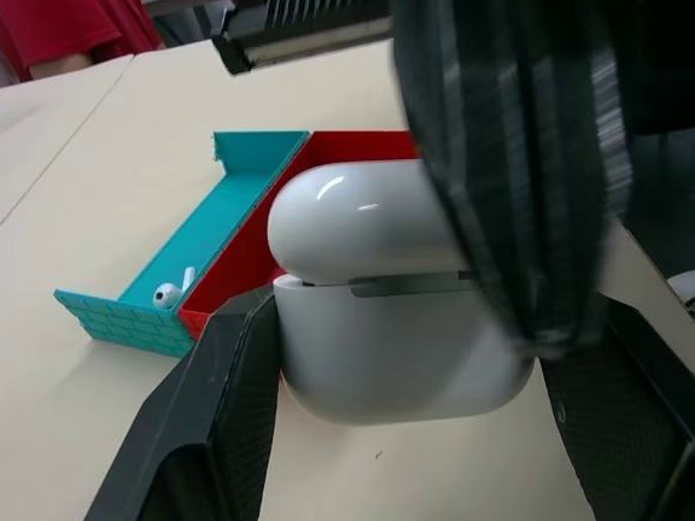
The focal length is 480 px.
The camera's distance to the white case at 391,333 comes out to 81 millimeters.
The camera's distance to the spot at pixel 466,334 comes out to 83 millimeters.
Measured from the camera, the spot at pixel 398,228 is 71 millimeters away.
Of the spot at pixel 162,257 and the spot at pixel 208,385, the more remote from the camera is the spot at pixel 162,257.
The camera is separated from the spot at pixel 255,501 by 72 millimeters.
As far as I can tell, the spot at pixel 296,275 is 80 millimeters from the camera.
